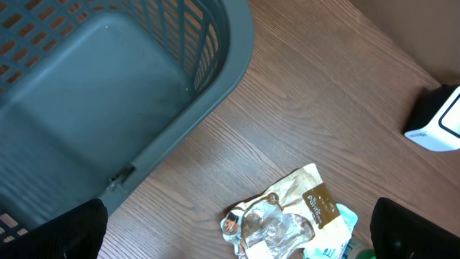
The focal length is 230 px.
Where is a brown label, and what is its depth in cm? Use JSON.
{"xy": [318, 200], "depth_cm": 45.8}
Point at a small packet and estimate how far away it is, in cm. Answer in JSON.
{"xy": [288, 220], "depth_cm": 44.5}
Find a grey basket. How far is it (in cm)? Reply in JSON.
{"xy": [122, 67], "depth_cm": 43.1}
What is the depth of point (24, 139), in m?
0.40
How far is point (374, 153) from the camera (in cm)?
49.7
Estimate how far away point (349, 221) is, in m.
0.46
